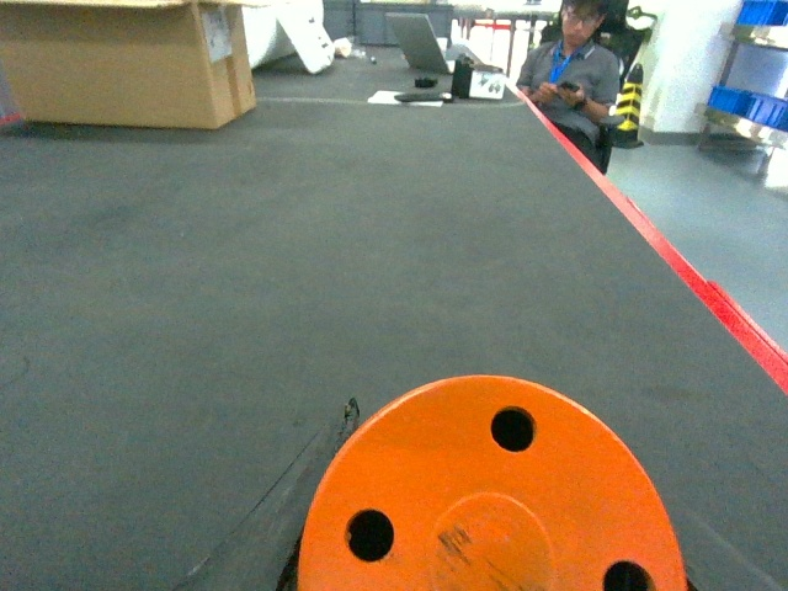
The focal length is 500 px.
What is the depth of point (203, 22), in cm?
101.5
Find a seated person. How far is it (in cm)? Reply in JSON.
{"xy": [569, 68], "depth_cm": 231.3}
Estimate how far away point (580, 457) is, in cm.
6.6
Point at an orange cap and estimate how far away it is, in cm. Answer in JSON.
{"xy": [493, 499], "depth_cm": 6.7}
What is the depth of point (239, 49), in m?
1.192
